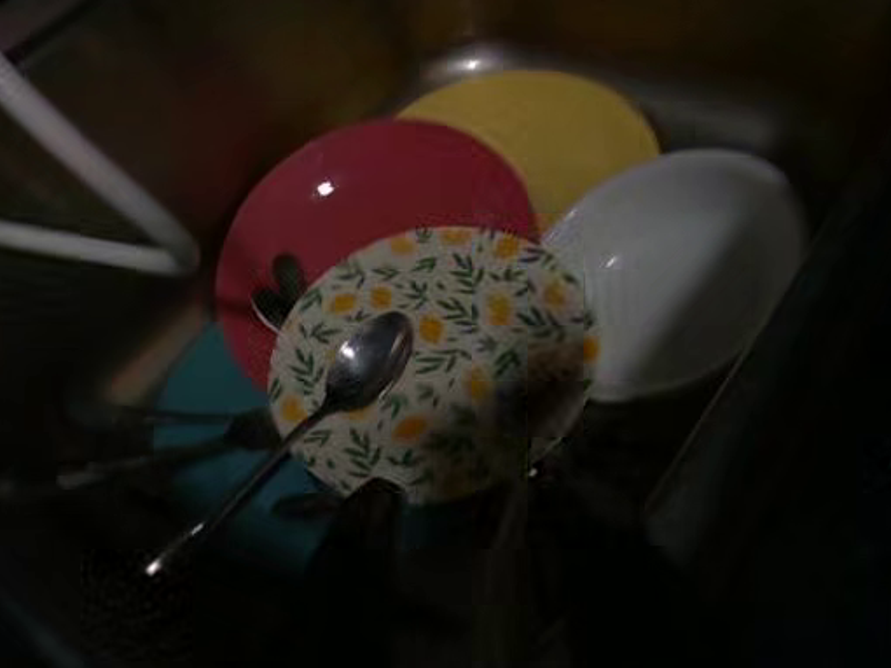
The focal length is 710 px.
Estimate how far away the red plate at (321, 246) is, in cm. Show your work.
Real size ≈ 20.8 cm
Edge pixels: (218, 303), (494, 152)
Size in the image = √((494 - 218)² + (303 - 152)²) = 315 px
Depth = focal length × real size / size in the image = 710 × 20.8 / 315 = 46.9 cm
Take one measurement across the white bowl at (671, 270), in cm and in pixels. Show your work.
Real size ≈ 11.8 cm
Edge pixels: (589, 296), (805, 230)
Size in the image = √((805 - 589)² + (296 - 230)²) = 226 px
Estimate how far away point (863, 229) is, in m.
0.178
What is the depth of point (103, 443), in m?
0.426
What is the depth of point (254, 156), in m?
0.489
